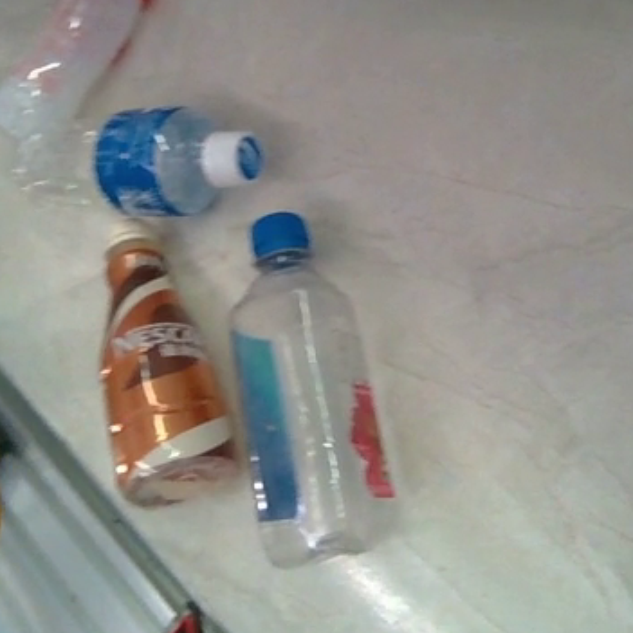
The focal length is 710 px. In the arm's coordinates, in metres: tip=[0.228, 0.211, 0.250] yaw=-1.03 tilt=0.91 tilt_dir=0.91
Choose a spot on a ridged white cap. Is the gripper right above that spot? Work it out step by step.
Ridged white cap: at (229, 154)
Where the gripper would land: (589, 487)
Offset right in the image ≈ -0.156 m
Offset up in the image ≈ 0.169 m
Image right, in the arm's axes = (cos(yaw), sin(yaw)) = (cos(-1.03), sin(-1.03)) = (0.515, -0.857)
Image up, in the arm's axes = (-sin(yaw), cos(yaw)) = (0.857, 0.515)
Move = offset right · image right + offset up · image up = -0.156 · (0.515, -0.857) + 0.169 · (0.857, 0.515) = (0.064, 0.221) m
Goal = tip + move = (0.228, 0.211) + (0.064, 0.221) = (0.292, 0.432) m
Length of the move = √(0.064² + 0.221²) = 0.230 m
Lined up (within 0.02 m)? 0.230 ≥ 0.02, so no
